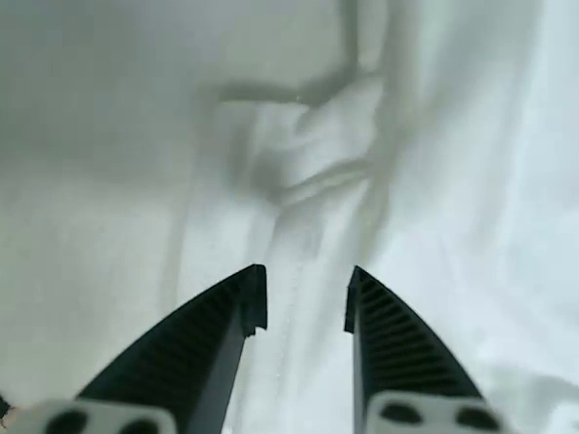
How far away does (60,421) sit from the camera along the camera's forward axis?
0.234 ft

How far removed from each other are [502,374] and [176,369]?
14.6 centimetres

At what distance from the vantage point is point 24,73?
0.404 ft

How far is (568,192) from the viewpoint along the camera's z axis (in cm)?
15.4

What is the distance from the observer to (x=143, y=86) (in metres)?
0.128

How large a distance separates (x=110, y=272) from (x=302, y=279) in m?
0.064

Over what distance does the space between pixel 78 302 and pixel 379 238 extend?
10.4 centimetres

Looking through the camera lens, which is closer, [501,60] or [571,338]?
[501,60]

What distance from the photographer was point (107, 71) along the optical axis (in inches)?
4.94

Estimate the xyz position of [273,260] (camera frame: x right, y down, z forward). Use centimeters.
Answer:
(-0.5, 1.5, 15.1)

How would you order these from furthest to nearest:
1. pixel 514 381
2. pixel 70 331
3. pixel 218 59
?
1. pixel 514 381
2. pixel 70 331
3. pixel 218 59

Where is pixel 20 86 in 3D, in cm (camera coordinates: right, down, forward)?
(-7.6, -3.7, 12.4)

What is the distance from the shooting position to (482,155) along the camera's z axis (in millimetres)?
146

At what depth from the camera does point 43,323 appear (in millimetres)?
150

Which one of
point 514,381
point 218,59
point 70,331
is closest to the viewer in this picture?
point 218,59

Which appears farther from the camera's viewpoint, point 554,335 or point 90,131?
point 554,335

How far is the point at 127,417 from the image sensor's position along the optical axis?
0.073 metres

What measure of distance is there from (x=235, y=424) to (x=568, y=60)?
0.174 metres

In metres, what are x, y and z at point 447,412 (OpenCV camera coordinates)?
(0.027, 0.033, 0.075)

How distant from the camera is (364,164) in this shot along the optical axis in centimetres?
14.3

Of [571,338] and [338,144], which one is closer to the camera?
[338,144]

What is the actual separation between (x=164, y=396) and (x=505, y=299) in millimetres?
135

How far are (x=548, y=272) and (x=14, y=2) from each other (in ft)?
0.633
